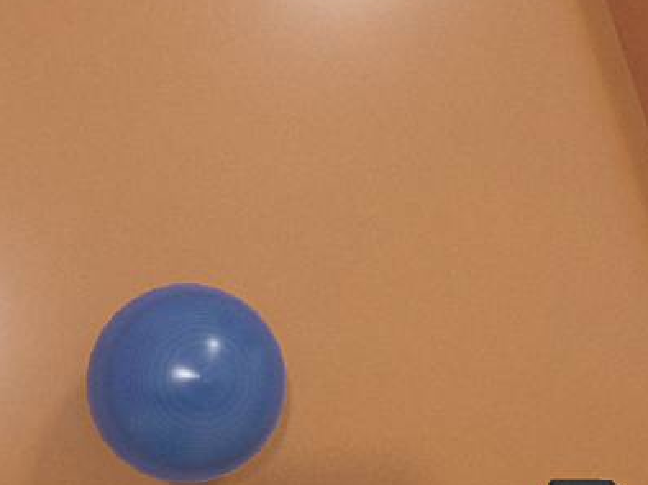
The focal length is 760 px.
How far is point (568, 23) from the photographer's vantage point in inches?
9.58

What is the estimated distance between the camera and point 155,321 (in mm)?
145

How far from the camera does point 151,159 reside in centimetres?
19.1

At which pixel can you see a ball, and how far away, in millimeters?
[186, 382], 140 millimeters

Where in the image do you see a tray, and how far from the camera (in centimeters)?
(274, 151), 20.2 centimeters

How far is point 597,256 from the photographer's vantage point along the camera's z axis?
23.0cm

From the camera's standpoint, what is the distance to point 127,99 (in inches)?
7.56

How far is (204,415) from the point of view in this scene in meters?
0.140

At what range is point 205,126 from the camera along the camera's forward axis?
0.648ft

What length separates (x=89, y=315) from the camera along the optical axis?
0.177 meters
